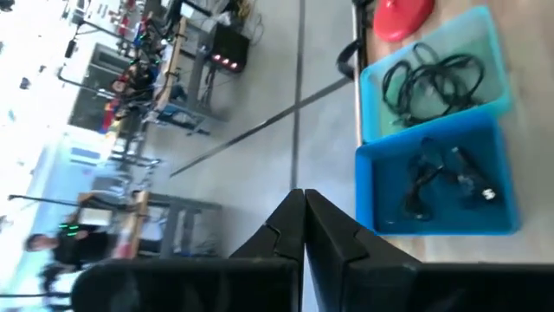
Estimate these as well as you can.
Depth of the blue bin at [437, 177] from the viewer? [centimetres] Roughly 51.5 centimetres.
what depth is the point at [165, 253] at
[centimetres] Roughly 277.0 centimetres.
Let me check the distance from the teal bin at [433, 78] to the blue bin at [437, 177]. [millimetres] Roughly 202 millimetres.
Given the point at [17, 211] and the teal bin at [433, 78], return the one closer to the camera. The teal bin at [433, 78].
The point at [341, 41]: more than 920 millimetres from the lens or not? Yes.
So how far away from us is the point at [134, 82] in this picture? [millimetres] Roughly 3691 millimetres.
